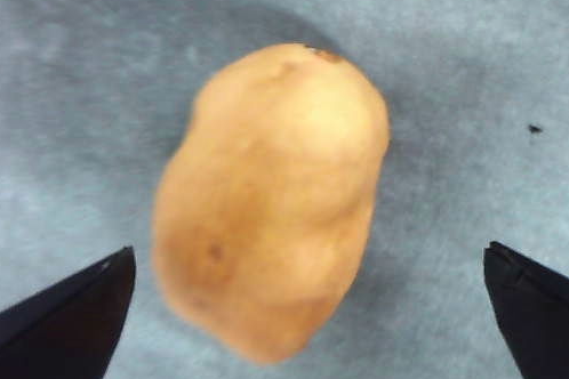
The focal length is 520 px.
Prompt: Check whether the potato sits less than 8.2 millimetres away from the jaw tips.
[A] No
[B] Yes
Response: A

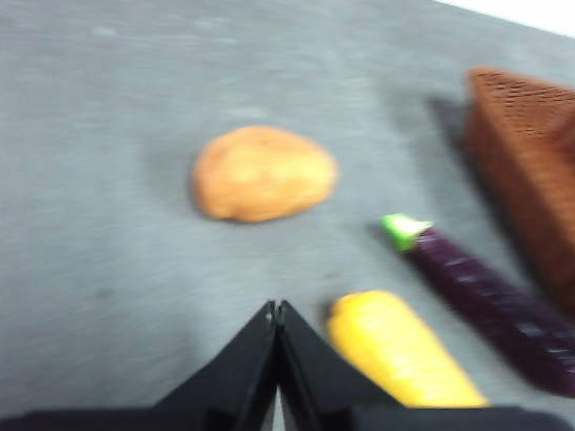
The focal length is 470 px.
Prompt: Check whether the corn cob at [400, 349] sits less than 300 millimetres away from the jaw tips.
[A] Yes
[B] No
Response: A

